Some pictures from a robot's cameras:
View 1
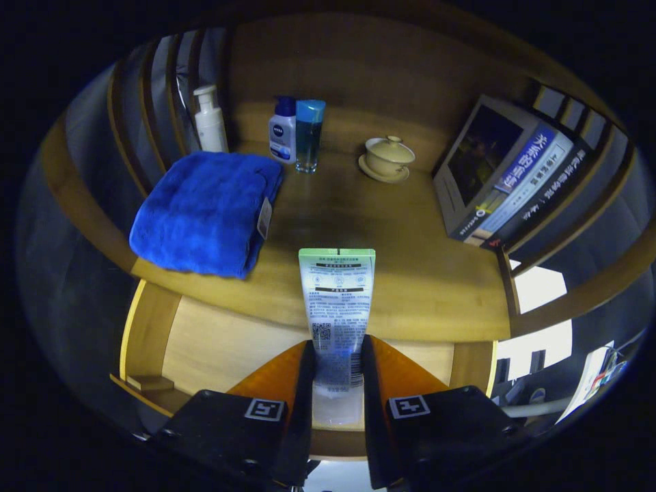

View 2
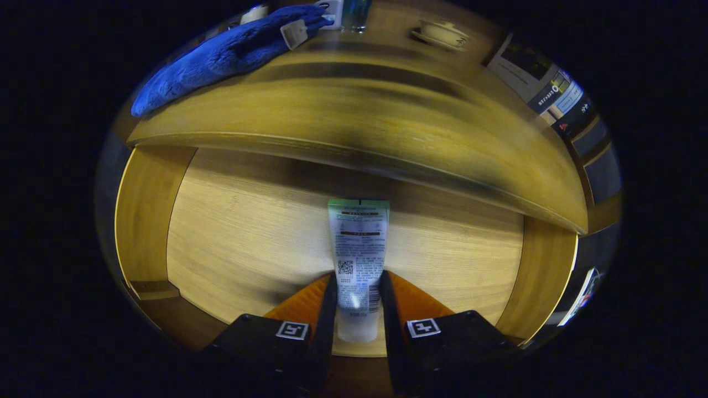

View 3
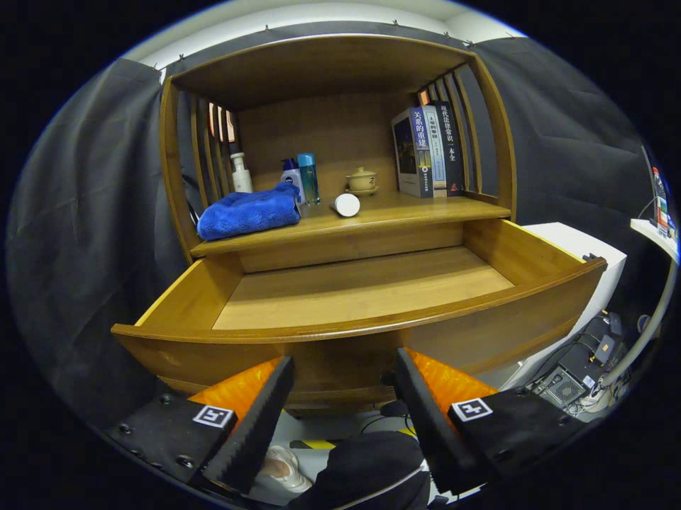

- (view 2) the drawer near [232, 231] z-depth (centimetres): 15
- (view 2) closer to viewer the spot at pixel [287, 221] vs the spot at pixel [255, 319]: spot at pixel [255, 319]
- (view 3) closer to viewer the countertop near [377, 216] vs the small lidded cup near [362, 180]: countertop
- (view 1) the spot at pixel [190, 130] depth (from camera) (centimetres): 27
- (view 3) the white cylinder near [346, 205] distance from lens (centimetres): 38
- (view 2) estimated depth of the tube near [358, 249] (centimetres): 13
